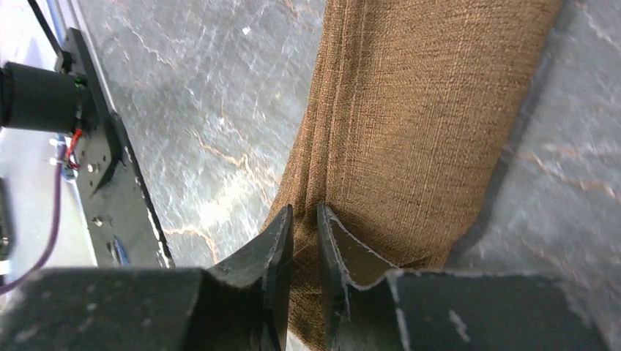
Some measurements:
[INFO] pixel (505, 25) depth from viewpoint: 10.1 cm.
[INFO] pixel (228, 197) / pixel (269, 243) distance: 11.8 cm.
[INFO] range to pixel (91, 31): 35.2 cm.
[INFO] pixel (228, 197) camera depth: 20.6 cm.
[INFO] range to pixel (269, 243): 9.6 cm.
